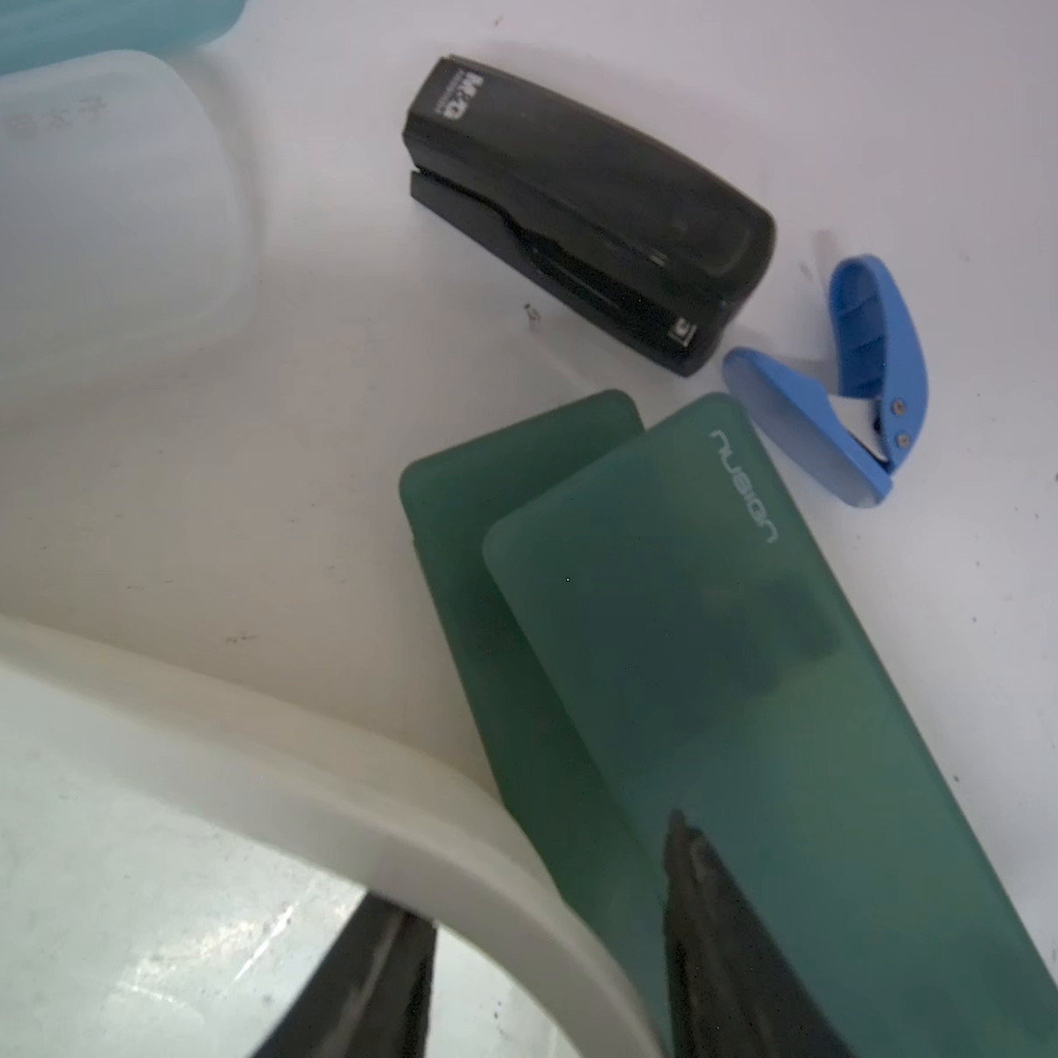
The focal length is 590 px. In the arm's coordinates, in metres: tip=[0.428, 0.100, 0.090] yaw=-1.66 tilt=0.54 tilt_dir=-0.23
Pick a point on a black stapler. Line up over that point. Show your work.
Black stapler: pixel (594, 212)
Going straight down, the gripper lands at: (539, 865)
Offset right in the image ≈ 0.019 m
Offset up in the image ≈ 0.134 m
Image right, in the arm's axes = (cos(yaw), sin(yaw)) = (cos(-1.66), sin(-1.66)) = (-0.089, -0.996)
Image up, in the arm's axes = (-sin(yaw), cos(yaw)) = (0.996, -0.089)
Move = offset right * image right + offset up * image up = 0.019 * (-0.089, -0.996) + 0.134 * (0.996, -0.089) = (0.132, -0.031) m
Goal = tip + move = (0.428, 0.100) + (0.132, -0.031) = (0.560, 0.069) m
Distance to move = sqrt(0.132^2 + (-0.031)^2) = 0.136 m
Lined up to begin with (within 0.02 m)? 0.136 >= 0.02, so no
